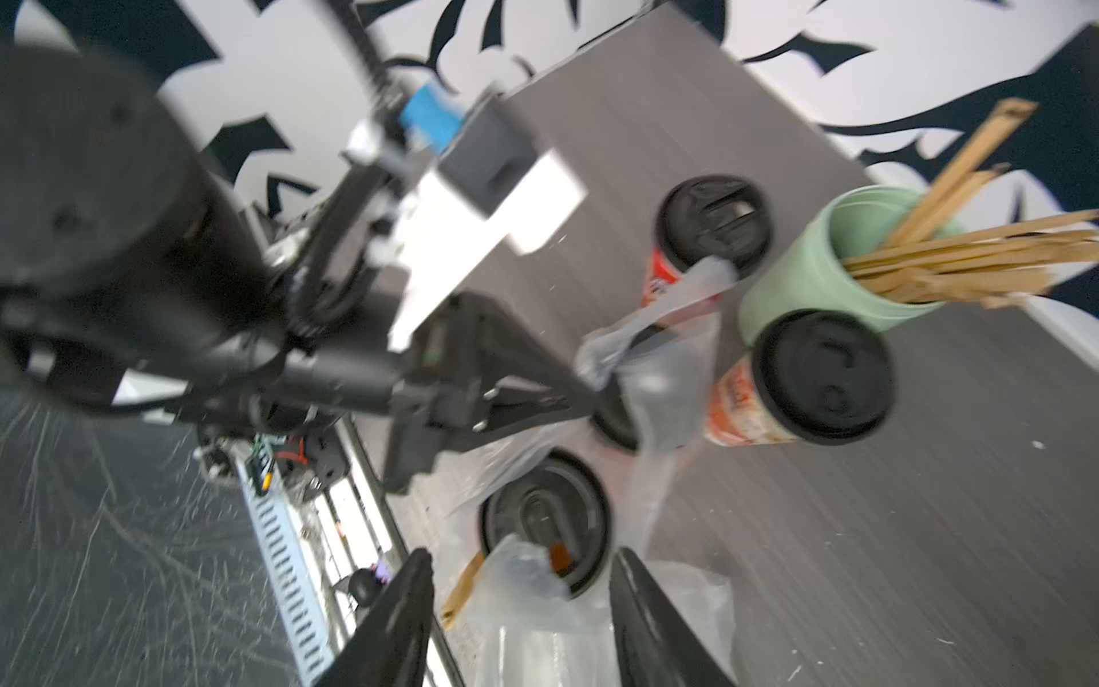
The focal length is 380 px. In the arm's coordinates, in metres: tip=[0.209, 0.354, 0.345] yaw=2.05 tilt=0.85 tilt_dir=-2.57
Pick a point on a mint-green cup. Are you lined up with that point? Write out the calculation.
Mint-green cup: at (807, 280)
Spot straight below the gripper: (564, 524)
Offset right in the image ≈ 0.214 m
Offset up in the image ≈ 0.184 m
Image right, in the arm's axes = (cos(yaw), sin(yaw)) = (cos(2.05), sin(2.05)) = (-0.461, 0.887)
Image up, in the arm's axes = (-sin(yaw), cos(yaw)) = (-0.887, -0.461)
Move = offset right × image right + offset up × image up = 0.214 × (-0.461, 0.887) + 0.184 × (-0.887, -0.461) = (-0.262, 0.105) m
New position = tip + move = (0.209, 0.354) + (-0.262, 0.105) = (-0.053, 0.459) m
Distance to move = √((-0.262)² + 0.105²) = 0.282 m
Lined up (within 0.02 m)? 0.282 ≥ 0.02, so no
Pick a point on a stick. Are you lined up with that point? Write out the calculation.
Stick: at (982, 137)
Spot straight below the gripper: (564, 524)
Offset right in the image ≈ 0.302 m
Offset up in the image ≈ 0.240 m
Image right, in the arm's axes = (cos(yaw), sin(yaw)) = (cos(2.05), sin(2.05)) = (-0.461, 0.887)
Image up, in the arm's axes = (-sin(yaw), cos(yaw)) = (-0.887, -0.461)
Move = offset right × image right + offset up × image up = 0.302 × (-0.461, 0.887) + 0.240 × (-0.887, -0.461) = (-0.352, 0.157) m
New position = tip + move = (0.209, 0.354) + (-0.352, 0.157) = (-0.143, 0.511) m
Distance to move = √((-0.352)² + 0.157²) = 0.385 m
Lined up (within 0.02 m)? 0.385 ≥ 0.02, so no
